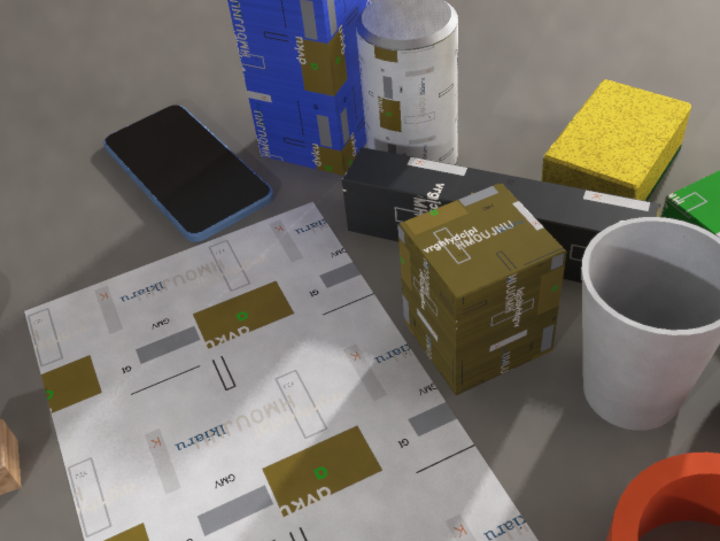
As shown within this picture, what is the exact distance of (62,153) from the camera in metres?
0.676

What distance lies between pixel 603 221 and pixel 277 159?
0.257 m

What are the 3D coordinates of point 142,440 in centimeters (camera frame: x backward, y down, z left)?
(-48.8, 9.8, 12.5)

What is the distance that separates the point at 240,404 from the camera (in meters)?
0.499

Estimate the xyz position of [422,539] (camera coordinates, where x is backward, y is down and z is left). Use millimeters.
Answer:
(-434, 138, -32)

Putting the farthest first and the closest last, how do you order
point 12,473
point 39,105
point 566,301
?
point 39,105, point 566,301, point 12,473

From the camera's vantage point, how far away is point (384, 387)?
19.65 inches

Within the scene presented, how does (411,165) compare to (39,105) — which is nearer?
(411,165)

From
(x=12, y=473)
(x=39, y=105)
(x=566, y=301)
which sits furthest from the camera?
(x=39, y=105)

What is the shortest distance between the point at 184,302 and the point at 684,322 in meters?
0.308

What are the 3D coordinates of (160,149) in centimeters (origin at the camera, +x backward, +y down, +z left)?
(-65.6, -9.3, 15.5)

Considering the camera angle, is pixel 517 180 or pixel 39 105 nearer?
pixel 517 180

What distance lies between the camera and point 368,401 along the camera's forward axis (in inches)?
19.43

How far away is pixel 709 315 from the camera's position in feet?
1.443

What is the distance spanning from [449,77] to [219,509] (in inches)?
12.03

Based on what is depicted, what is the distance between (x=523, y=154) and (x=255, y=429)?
29.1 cm

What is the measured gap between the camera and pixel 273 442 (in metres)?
0.480

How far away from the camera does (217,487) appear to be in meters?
0.463

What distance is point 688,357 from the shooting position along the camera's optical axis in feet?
1.324

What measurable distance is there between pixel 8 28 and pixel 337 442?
574 millimetres

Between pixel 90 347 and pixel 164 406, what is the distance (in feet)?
0.239

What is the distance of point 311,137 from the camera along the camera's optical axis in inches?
24.17
